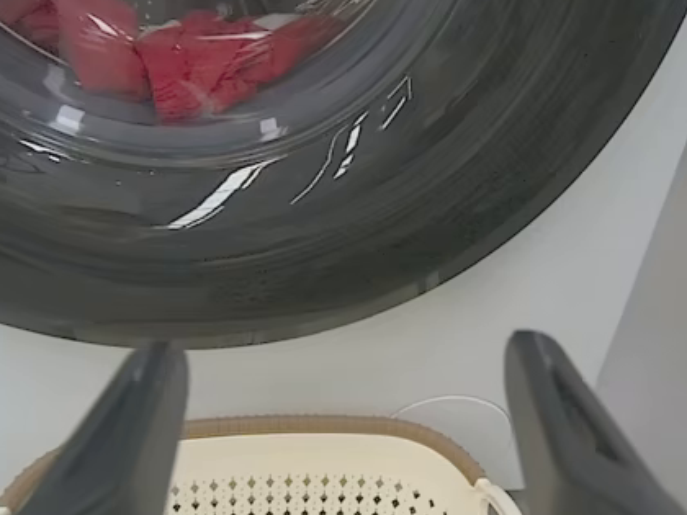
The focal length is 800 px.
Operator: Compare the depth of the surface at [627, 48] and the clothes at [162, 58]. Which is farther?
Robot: clothes at [162, 58]
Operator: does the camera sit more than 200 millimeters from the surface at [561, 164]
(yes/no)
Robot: Yes
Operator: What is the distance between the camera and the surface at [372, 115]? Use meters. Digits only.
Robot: 0.429
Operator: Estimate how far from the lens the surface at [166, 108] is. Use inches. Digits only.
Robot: 17.3
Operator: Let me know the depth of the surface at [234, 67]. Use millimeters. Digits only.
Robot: 444
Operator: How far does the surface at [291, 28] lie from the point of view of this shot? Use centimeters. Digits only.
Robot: 43.8
